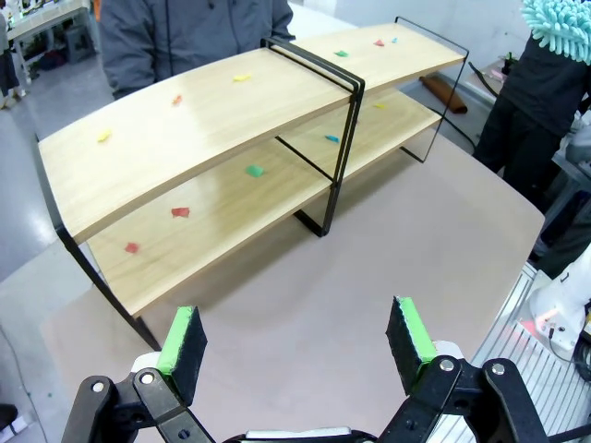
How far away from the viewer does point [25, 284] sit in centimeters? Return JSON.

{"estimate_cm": 135.0}

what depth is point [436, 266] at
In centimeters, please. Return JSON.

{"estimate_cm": 68.5}

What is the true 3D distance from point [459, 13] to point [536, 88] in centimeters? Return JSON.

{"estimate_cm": 190.6}

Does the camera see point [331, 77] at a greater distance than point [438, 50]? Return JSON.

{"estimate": false}

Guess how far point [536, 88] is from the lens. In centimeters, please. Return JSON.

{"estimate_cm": 96.5}

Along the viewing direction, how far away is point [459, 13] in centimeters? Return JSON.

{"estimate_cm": 224.2}

